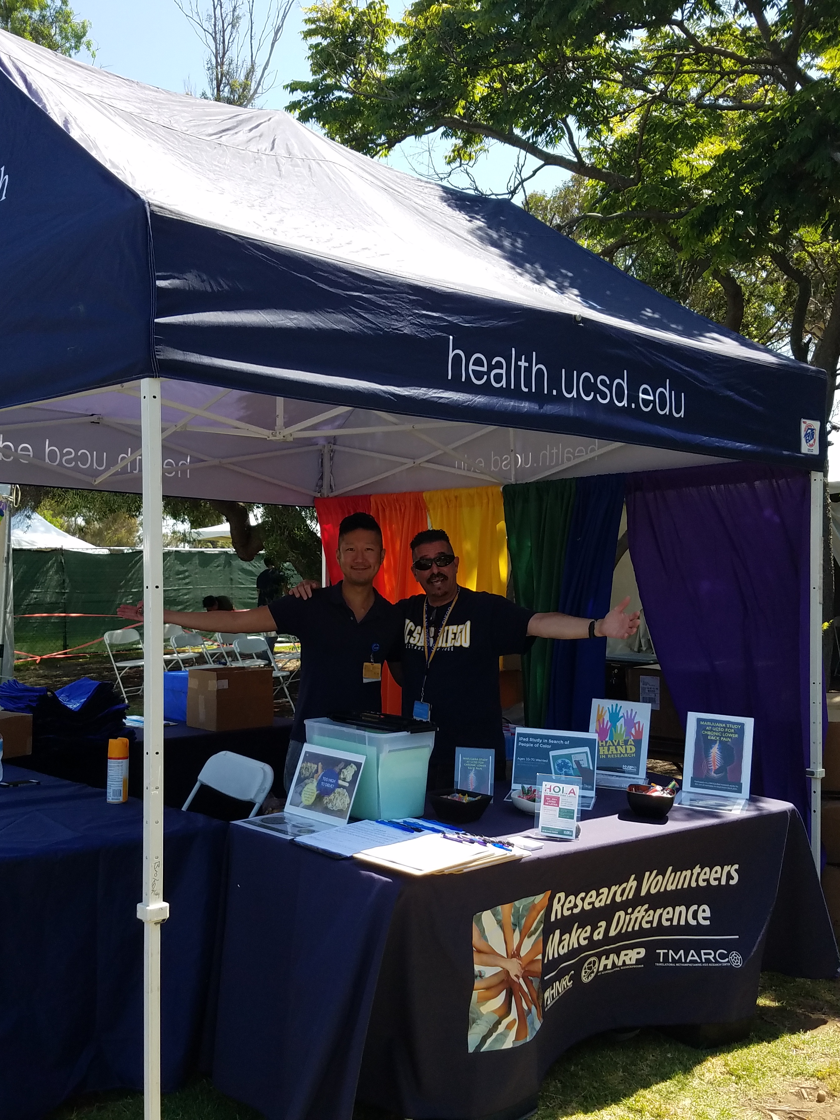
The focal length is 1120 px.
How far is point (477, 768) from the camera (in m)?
3.52
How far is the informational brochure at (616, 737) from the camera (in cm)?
389.0
